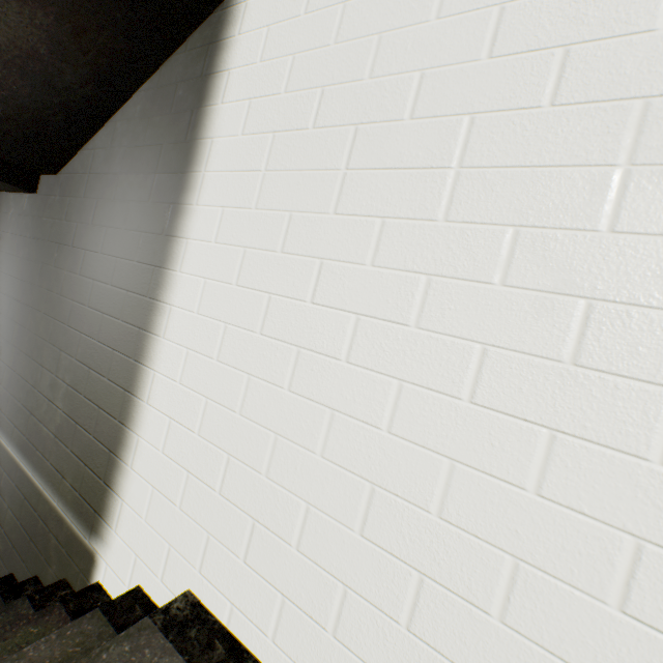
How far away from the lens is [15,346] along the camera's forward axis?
252 centimetres

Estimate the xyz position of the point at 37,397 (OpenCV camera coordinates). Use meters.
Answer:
(-1.98, 0.44, 2.24)

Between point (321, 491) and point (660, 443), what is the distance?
2.94 feet

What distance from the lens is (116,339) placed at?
1.83 meters

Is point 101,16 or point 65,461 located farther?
point 65,461

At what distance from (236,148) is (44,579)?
2646 millimetres

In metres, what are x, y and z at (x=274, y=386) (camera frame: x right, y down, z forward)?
(-0.22, 0.21, 1.26)

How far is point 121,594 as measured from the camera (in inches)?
57.2

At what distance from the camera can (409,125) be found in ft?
3.60

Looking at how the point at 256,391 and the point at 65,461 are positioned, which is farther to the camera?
the point at 65,461

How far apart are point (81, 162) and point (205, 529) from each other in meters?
2.50

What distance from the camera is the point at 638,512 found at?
73 cm

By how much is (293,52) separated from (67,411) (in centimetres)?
229

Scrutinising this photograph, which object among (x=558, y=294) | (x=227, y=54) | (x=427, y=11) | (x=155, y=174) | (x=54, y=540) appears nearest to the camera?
(x=558, y=294)

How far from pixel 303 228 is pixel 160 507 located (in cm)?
139

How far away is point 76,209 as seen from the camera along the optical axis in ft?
7.39

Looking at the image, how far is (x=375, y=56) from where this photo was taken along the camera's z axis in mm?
1192

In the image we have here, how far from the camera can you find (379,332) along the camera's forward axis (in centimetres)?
107

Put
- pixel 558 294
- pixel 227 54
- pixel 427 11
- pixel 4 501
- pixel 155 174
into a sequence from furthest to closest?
pixel 4 501
pixel 155 174
pixel 227 54
pixel 427 11
pixel 558 294

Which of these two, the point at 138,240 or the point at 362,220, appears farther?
the point at 138,240

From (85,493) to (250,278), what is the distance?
1.57 meters

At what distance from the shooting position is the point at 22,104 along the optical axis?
1.95 meters

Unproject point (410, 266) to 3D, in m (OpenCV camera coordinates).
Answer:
(0.25, -0.20, 1.04)
